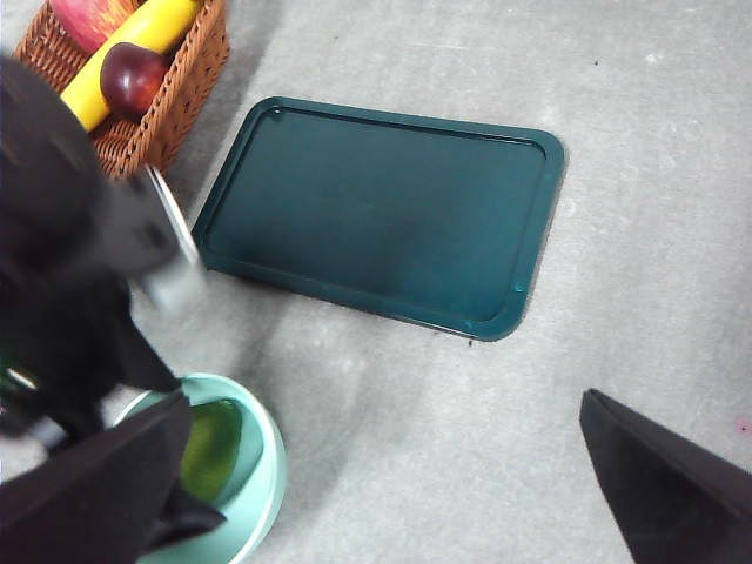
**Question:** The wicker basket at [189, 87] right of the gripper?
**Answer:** no

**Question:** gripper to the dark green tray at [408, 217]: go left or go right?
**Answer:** The answer is right.

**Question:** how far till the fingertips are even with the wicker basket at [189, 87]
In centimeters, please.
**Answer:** Roughly 38.5 cm.

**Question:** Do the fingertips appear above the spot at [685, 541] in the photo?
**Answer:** Yes.

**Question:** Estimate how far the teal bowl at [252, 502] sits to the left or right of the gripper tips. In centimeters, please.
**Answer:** It comes to 8.4 cm left.

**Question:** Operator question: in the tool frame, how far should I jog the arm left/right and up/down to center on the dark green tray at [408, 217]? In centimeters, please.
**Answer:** Shift 1.7 cm right and 2.8 cm down.

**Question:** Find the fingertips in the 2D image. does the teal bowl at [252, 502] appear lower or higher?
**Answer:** In the 2D image, the teal bowl at [252, 502] appears lower than the fingertips.

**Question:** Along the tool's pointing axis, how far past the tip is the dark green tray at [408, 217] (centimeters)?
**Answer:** Approx. 28.3 cm.

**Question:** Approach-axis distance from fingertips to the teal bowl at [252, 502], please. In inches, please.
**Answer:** The teal bowl at [252, 502]: 6.2 in.

